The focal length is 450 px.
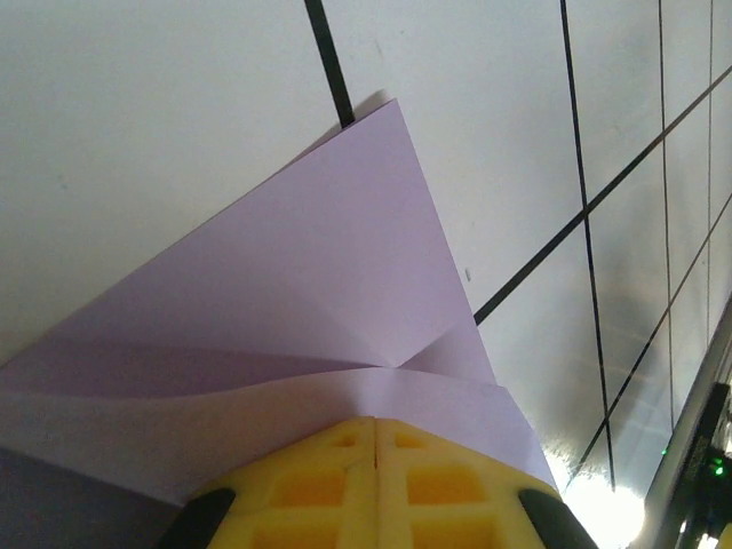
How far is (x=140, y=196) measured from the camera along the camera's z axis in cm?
6.2

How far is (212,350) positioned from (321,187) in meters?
0.034

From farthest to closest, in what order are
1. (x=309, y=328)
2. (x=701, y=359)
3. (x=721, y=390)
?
1. (x=721, y=390)
2. (x=701, y=359)
3. (x=309, y=328)

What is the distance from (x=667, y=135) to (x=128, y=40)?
10.01 inches

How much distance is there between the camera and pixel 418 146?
100 millimetres

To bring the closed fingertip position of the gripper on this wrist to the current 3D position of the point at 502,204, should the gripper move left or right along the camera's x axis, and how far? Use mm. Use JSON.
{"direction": "right", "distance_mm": 37}

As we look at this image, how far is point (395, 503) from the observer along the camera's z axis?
6.1 centimetres

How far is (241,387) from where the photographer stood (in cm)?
7.4

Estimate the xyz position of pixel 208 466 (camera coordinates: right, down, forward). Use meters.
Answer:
(-0.025, 0.030, 0.071)

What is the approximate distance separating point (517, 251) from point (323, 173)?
2.95 inches

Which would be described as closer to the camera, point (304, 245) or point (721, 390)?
point (304, 245)

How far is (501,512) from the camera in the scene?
59mm

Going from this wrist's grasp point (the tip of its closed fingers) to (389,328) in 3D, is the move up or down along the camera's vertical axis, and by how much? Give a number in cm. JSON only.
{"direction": "up", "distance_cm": 2.3}

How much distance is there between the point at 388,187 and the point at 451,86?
0.110 feet

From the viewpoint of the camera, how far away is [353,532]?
0.055m

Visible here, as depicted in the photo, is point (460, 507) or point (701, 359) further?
point (701, 359)

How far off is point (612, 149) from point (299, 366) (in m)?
0.161

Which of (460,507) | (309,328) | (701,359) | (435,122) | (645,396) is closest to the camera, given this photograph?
(460,507)

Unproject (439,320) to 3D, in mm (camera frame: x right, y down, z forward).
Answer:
(18, 10, 108)

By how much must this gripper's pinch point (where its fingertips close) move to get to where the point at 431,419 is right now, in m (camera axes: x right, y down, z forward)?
(0.015, 0.000, 0.016)

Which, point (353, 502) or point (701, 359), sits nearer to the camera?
point (353, 502)

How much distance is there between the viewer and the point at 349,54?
84 mm

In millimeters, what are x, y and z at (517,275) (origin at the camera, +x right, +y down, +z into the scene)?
(46, -1, 135)

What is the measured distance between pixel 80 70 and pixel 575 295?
162 mm

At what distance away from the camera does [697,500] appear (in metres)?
0.327

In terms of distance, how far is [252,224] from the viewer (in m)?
0.073

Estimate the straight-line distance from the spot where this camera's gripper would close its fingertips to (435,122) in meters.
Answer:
0.071
